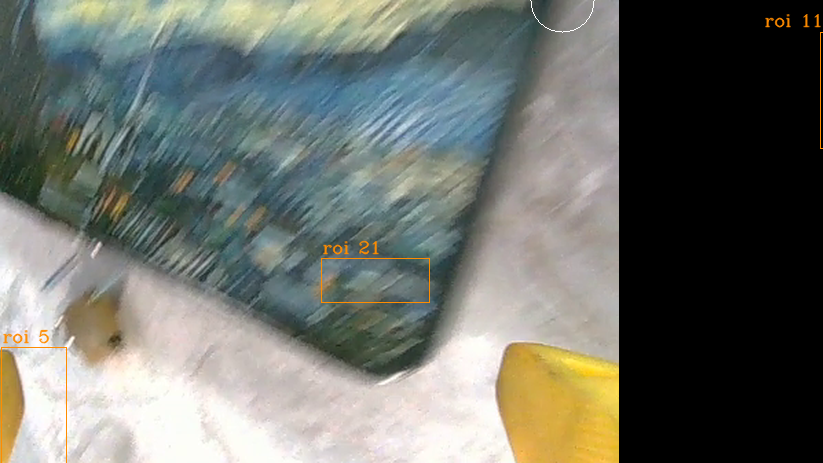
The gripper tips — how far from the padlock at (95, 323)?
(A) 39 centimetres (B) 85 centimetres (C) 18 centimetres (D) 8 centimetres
C

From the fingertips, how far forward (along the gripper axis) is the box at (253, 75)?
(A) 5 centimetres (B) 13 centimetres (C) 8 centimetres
C

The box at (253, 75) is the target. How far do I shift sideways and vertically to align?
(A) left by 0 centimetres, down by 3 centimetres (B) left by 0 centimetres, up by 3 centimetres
B

